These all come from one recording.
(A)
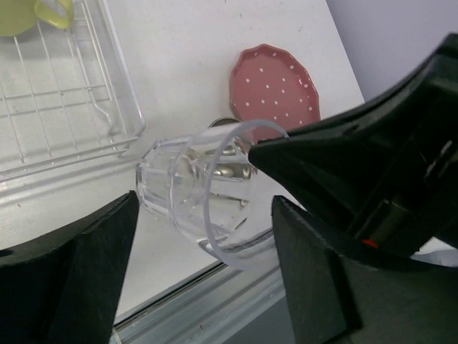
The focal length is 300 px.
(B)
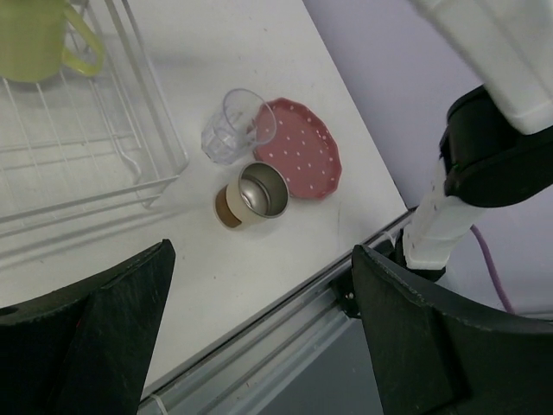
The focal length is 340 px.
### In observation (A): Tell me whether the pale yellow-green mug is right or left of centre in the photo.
left

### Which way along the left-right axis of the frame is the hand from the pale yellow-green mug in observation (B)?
right

